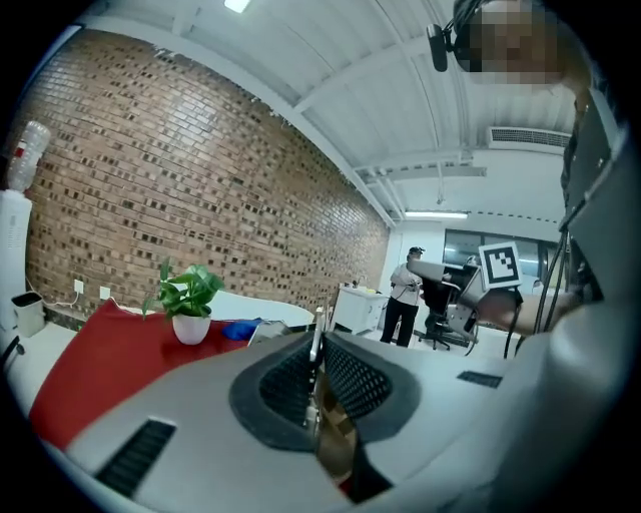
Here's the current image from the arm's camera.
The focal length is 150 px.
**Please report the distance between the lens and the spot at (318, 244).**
about 2.193 m

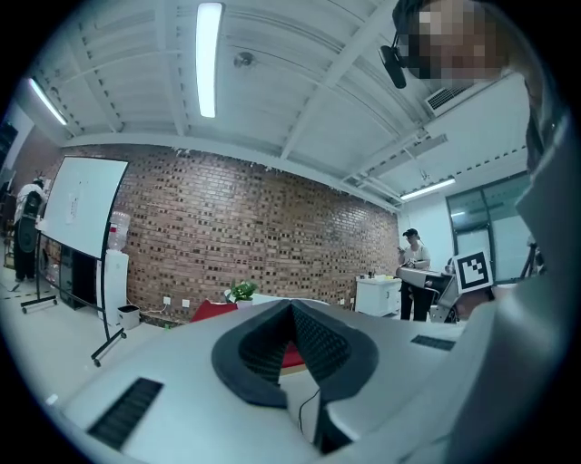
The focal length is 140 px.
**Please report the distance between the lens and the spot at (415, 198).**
about 3.300 m

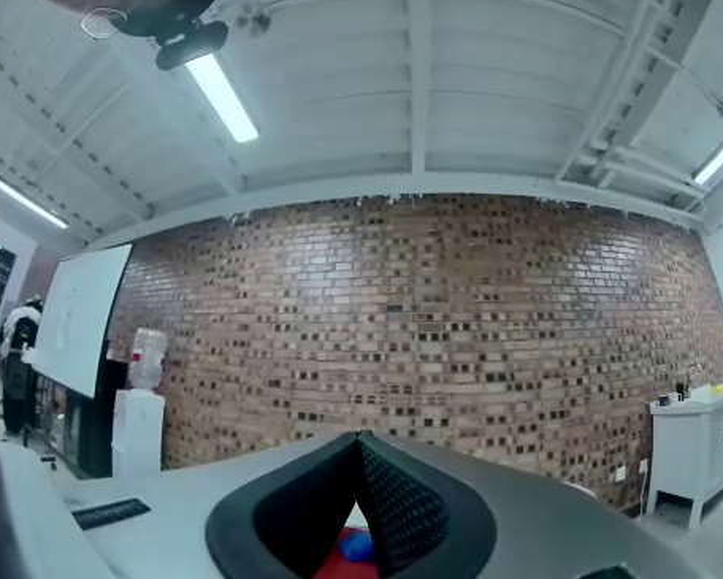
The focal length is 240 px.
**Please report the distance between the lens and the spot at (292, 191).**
about 2.210 m

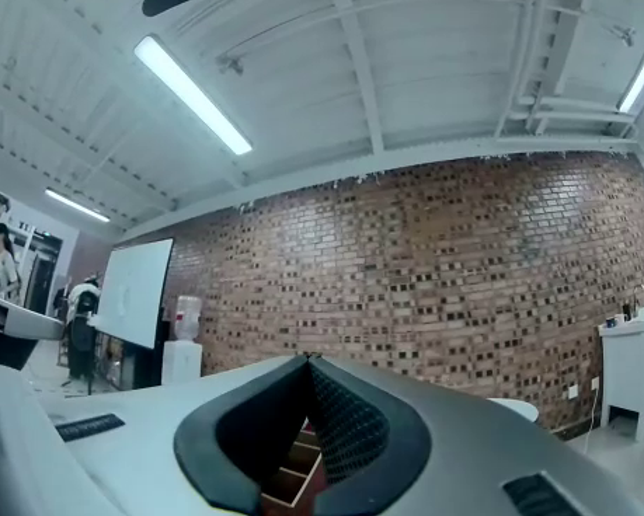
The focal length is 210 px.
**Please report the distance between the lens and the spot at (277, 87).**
about 1.637 m

